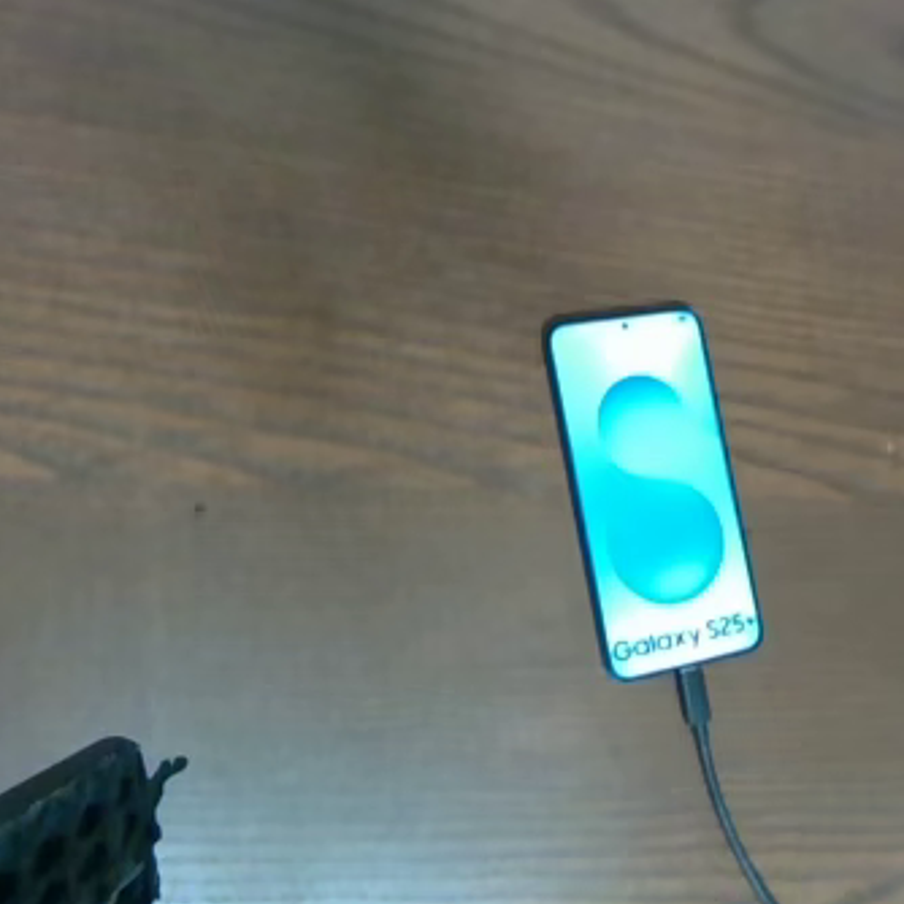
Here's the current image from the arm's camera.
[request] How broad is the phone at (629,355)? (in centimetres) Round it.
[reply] 7
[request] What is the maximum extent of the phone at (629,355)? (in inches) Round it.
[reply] 6
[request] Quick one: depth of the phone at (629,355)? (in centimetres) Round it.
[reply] 39
